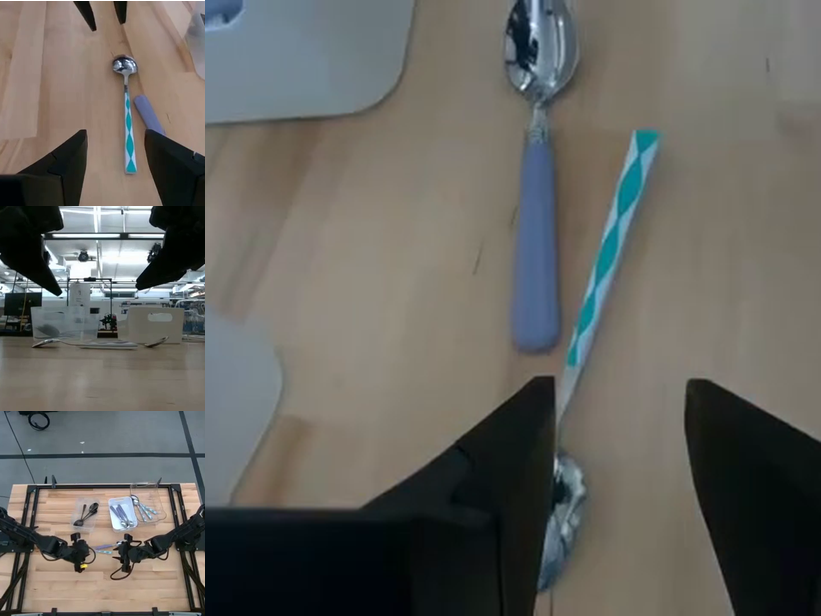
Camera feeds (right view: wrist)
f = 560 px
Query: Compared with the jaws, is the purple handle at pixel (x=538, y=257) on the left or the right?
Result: Left.
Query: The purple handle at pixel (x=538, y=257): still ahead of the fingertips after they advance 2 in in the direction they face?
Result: Yes.
